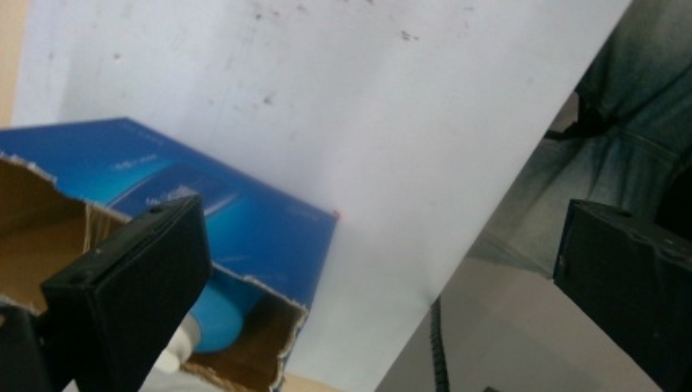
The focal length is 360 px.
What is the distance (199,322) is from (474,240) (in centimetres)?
28.1

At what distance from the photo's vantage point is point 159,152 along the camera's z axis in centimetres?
32.4

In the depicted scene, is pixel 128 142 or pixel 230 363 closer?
pixel 230 363

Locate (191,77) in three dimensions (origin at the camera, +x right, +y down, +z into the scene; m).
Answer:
(-0.152, -0.117, 0.347)

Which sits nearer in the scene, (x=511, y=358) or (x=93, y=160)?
(x=93, y=160)

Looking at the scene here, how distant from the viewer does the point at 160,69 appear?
34.7 cm

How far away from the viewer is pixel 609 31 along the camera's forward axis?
311 mm

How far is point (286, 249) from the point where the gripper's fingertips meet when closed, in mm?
177

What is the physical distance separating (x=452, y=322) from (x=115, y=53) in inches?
48.30

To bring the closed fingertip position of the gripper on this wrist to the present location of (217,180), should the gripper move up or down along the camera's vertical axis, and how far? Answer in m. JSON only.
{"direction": "up", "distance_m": 0.022}

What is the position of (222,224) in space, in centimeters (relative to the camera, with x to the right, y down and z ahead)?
(-9.4, 2.1, 26.9)

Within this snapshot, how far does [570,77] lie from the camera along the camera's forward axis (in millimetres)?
324

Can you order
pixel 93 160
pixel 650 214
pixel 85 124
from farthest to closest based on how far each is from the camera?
pixel 650 214
pixel 85 124
pixel 93 160

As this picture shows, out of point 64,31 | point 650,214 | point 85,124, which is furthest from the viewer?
point 650,214

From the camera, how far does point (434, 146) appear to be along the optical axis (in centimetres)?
35.2

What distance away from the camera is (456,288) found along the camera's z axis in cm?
119.4

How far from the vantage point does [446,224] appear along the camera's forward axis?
1.235ft

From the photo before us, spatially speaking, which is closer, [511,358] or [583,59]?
[583,59]

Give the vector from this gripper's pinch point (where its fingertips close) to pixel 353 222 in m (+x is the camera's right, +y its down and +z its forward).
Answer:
(-0.002, 0.021, 0.271)

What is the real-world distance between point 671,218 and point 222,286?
1.710 feet

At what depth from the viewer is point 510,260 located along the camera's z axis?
517mm

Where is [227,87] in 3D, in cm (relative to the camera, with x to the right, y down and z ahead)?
(-11.7, -10.7, 34.8)

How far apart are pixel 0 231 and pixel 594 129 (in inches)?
28.11

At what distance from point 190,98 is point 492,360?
1.354 meters

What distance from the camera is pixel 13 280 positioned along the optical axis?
0.258 m

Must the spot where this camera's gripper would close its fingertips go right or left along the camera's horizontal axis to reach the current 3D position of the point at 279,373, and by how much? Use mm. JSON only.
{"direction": "left", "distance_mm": 56}

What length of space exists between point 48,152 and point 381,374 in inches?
16.23
